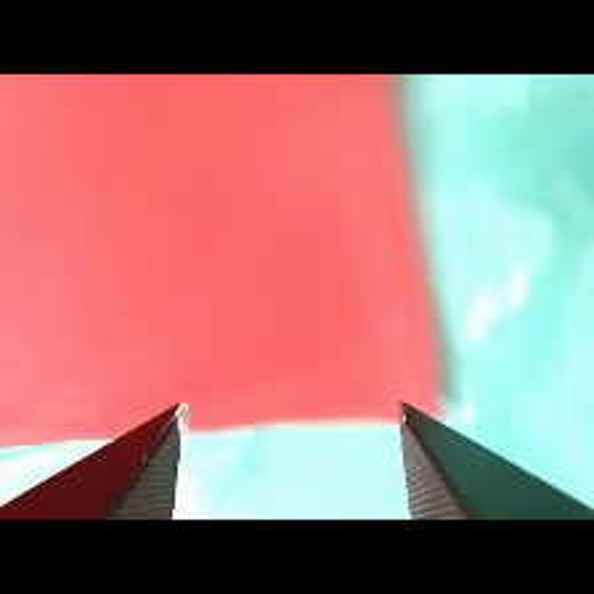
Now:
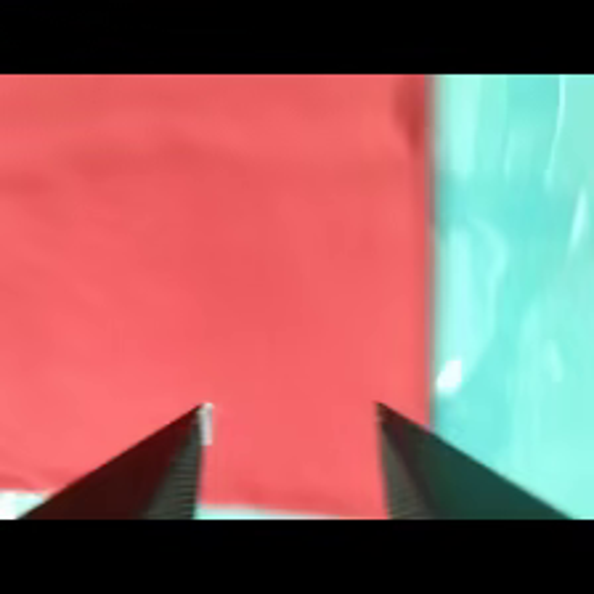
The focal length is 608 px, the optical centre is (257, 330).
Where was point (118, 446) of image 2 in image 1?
[79, 388]
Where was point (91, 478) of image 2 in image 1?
on the gripper
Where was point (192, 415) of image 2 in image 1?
on the gripper
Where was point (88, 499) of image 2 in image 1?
on the gripper
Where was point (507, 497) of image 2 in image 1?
on the gripper
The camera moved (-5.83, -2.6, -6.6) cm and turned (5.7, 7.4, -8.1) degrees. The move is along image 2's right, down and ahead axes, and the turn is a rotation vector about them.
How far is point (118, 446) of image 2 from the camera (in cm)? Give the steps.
Match in image 1: (79, 388)
Lens distortion: small
With the camera's turn undone = (79, 388) rotated by (-5.7, -7.4, 8.1) degrees = (-24, 421)
Shift in x = -24 - 118 = -142 px
Pixels from centre = -24 - 257 = -281 px
Depth = (focal length · move right - pixels from centre · move ahead) / shift = (608 · (-5.83) - (-281) · (-6.6)) / (-142) = (-3544.64 - 1854.6) / (-142) = -5399.24 / (-142) = 38.0 cm
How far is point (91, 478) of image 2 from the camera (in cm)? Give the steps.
Match in image 1: it moves with the camera, so can't triangulate
Depth ≈ 12.1 cm
